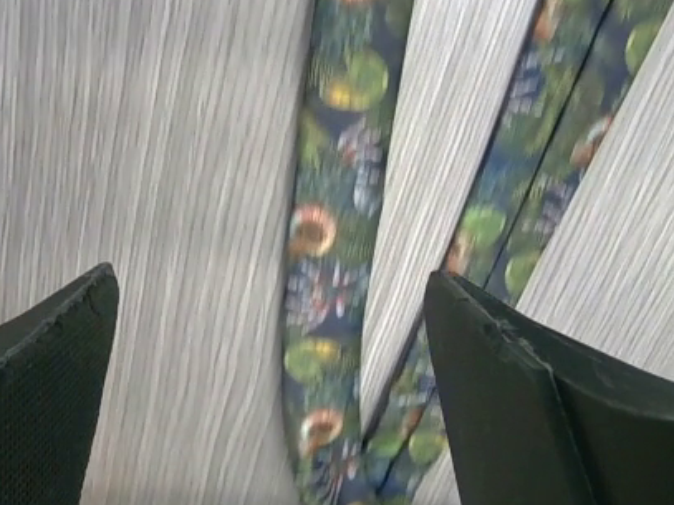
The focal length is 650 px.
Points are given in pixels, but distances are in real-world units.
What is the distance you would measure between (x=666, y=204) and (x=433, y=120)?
0.103 m

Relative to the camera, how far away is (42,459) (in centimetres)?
10.2

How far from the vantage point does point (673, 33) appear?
22.6 centimetres

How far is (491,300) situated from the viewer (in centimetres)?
12.5

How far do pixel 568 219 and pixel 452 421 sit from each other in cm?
14.9

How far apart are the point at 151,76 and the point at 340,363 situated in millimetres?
139

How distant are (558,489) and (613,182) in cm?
19.1

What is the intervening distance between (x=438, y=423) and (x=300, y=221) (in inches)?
4.71

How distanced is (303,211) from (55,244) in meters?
0.093

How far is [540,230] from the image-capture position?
257mm

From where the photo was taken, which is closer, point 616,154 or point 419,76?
point 419,76

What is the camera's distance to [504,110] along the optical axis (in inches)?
9.13

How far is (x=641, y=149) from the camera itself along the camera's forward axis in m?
0.247

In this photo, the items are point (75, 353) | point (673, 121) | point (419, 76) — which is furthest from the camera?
point (673, 121)

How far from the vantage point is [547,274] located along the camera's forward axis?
269 mm

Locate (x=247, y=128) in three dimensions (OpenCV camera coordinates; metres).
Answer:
(-0.031, -0.043, 0.222)

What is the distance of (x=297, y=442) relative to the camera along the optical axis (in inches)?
11.53

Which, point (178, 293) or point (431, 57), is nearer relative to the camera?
point (431, 57)

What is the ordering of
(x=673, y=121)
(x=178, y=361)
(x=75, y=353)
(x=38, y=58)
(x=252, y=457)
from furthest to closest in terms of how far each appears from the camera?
1. (x=252, y=457)
2. (x=178, y=361)
3. (x=673, y=121)
4. (x=38, y=58)
5. (x=75, y=353)

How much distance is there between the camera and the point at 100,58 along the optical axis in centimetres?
20.3

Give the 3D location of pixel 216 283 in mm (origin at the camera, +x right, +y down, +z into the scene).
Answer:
(-47, 12, 251)

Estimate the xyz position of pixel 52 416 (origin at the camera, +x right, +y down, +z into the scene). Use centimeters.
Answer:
(-4.7, 2.7, 10.5)

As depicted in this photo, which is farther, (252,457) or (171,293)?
(252,457)
